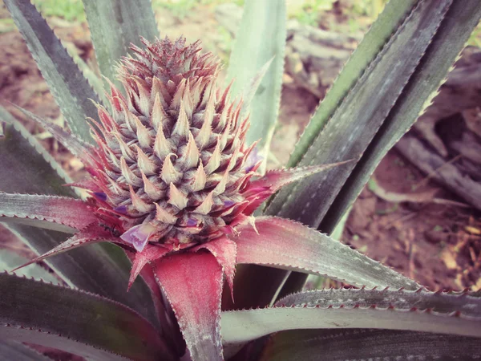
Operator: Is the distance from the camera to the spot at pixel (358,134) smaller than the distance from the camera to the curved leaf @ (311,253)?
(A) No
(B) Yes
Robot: A
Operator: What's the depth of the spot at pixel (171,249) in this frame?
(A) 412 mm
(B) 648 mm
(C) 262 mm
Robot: C
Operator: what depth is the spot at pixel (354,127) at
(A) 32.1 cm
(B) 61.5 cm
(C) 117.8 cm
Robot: A
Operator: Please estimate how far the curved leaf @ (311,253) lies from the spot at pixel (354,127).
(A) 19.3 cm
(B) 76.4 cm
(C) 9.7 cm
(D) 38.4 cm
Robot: C
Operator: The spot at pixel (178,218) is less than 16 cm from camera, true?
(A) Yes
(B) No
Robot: B
